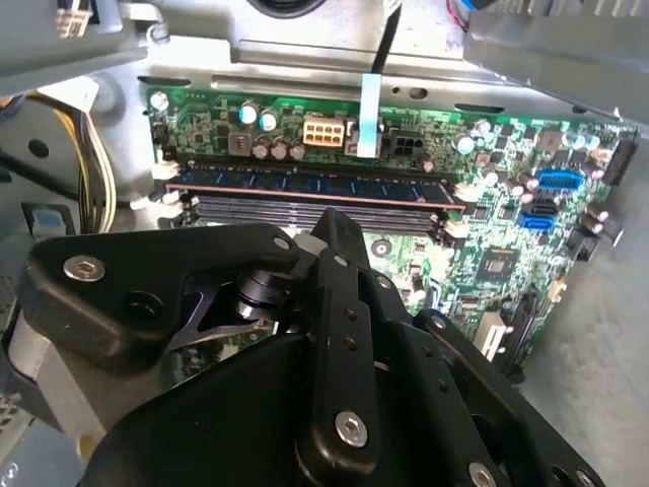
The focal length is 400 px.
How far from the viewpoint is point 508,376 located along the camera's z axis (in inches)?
11.04

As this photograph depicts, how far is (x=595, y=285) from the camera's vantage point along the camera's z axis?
227mm

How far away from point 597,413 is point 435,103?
19.2 cm

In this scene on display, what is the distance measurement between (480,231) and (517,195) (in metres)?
0.032

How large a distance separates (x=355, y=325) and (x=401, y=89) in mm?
148

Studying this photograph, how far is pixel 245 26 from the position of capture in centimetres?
18.7

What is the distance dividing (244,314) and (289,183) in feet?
0.304

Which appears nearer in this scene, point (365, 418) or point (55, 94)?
point (365, 418)

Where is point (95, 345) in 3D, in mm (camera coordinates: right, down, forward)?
(-37, 16, 64)

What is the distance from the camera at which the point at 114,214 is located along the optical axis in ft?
0.759

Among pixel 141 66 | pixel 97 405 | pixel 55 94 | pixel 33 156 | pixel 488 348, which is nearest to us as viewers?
pixel 97 405

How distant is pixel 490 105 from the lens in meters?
0.202

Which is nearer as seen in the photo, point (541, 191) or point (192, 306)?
point (192, 306)

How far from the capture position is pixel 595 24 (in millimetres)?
101

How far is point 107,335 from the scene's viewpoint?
2.48 inches

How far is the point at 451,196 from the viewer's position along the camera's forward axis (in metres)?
0.190

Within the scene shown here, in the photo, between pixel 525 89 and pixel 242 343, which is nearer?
pixel 525 89

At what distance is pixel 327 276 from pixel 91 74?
17.0 centimetres

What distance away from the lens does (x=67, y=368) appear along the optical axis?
0.063m

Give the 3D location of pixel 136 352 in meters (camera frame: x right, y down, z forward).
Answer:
(-0.031, 0.018, 0.065)

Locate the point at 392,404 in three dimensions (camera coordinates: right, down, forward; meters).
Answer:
(0.014, 0.032, 0.079)

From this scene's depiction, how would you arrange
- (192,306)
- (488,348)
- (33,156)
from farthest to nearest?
(488,348)
(33,156)
(192,306)

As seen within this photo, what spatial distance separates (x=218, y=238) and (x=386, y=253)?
150mm
